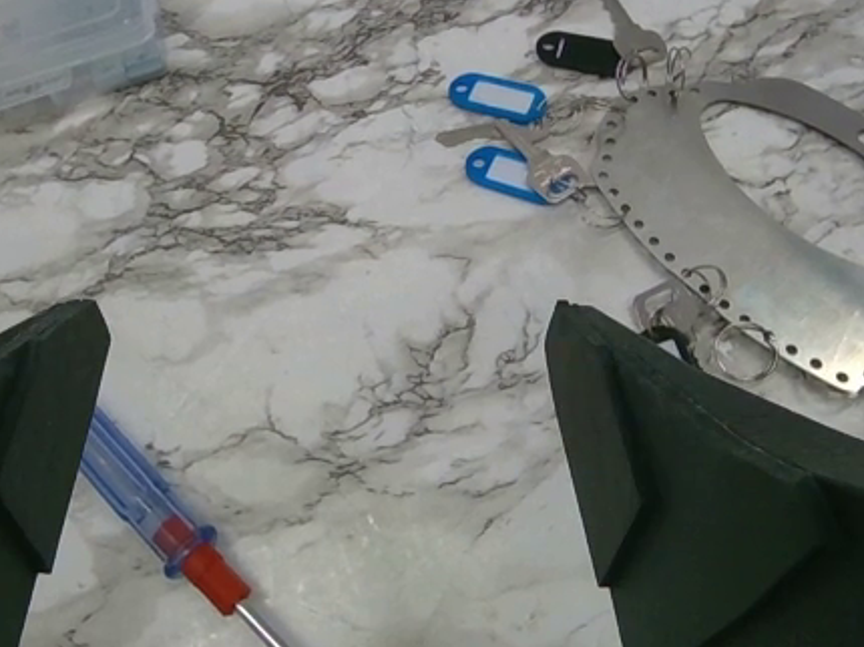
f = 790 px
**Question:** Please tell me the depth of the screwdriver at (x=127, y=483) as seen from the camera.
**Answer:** 12.2 in

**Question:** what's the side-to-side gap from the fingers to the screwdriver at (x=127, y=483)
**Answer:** left 3.4 in

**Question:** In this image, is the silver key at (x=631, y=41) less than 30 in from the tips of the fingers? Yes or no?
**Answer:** yes

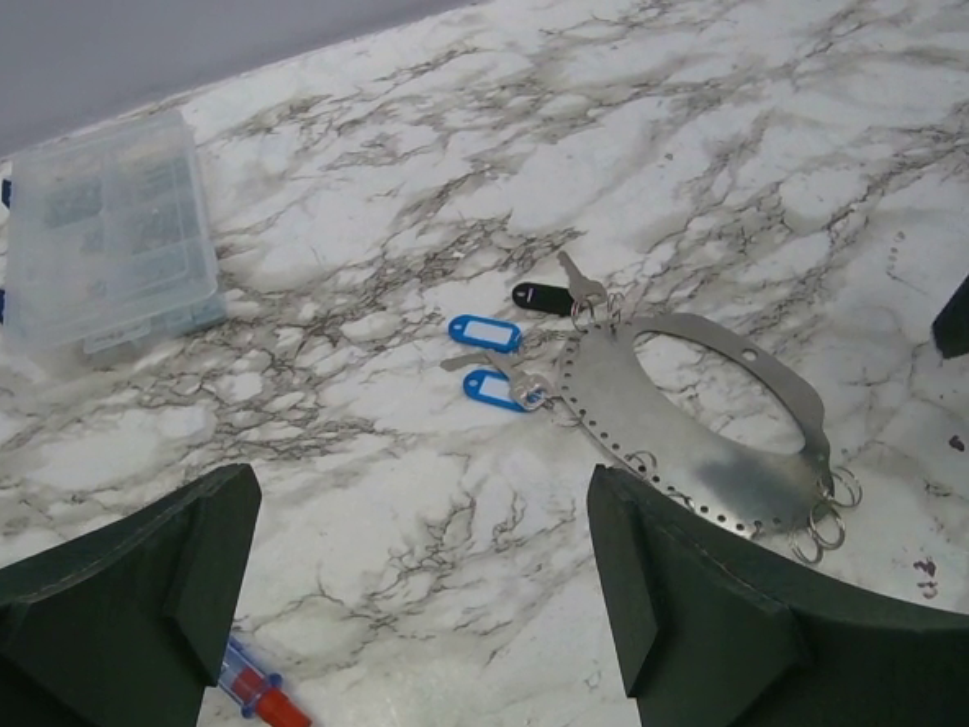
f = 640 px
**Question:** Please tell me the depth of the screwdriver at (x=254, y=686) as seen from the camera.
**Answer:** 12.0 in

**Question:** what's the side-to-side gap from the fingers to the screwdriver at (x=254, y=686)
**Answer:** left 3.4 in

